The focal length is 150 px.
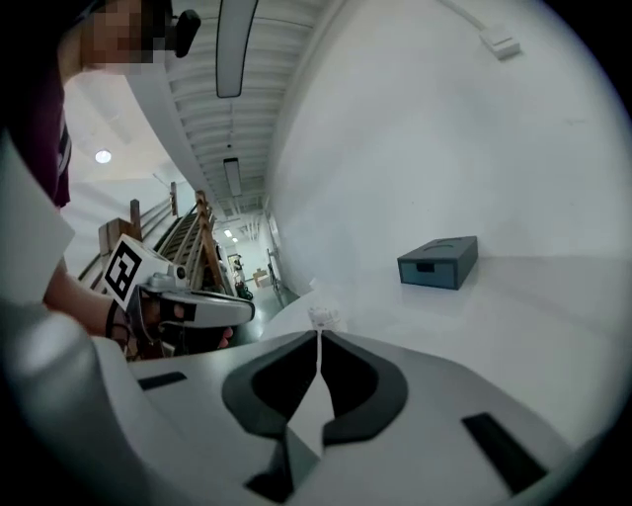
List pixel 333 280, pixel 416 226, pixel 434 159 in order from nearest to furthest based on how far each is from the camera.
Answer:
pixel 434 159 → pixel 416 226 → pixel 333 280

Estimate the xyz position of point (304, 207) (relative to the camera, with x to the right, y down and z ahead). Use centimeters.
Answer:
(-13.9, -48.8, 143.9)

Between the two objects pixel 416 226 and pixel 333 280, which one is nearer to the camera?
pixel 416 226

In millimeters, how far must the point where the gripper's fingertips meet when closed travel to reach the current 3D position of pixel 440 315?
236

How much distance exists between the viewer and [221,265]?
2578 millimetres

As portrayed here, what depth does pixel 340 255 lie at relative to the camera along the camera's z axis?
1.085 metres

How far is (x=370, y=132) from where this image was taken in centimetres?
55.0

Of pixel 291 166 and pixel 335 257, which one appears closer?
pixel 335 257

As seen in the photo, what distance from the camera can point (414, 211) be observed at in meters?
0.508

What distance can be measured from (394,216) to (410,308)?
46.4cm

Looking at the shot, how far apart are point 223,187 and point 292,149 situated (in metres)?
2.298

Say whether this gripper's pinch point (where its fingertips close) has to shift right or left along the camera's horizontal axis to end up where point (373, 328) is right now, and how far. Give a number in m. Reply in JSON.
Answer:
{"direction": "right", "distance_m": 0.104}

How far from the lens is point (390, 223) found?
0.626m

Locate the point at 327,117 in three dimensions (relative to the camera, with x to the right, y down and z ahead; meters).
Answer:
(0.055, -0.888, 0.749)

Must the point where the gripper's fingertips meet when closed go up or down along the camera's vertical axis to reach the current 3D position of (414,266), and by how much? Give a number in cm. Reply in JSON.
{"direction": "up", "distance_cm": 2.9}

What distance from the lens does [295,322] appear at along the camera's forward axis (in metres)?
0.343

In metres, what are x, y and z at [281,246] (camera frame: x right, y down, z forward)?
(-0.719, -0.188, 2.869)

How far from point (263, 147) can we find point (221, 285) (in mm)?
2401

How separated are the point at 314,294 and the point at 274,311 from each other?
84.21 inches

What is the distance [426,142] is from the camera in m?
0.373

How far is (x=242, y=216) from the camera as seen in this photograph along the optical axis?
3.659 meters

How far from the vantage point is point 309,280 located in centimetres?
189.9

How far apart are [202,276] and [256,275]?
184.9 cm

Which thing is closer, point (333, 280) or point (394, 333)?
point (394, 333)

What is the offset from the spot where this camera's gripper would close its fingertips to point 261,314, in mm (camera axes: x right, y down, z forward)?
(-965, 938, 2236)

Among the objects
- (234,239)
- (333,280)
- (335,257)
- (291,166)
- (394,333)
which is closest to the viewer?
(394,333)

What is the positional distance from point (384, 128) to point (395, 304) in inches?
26.58
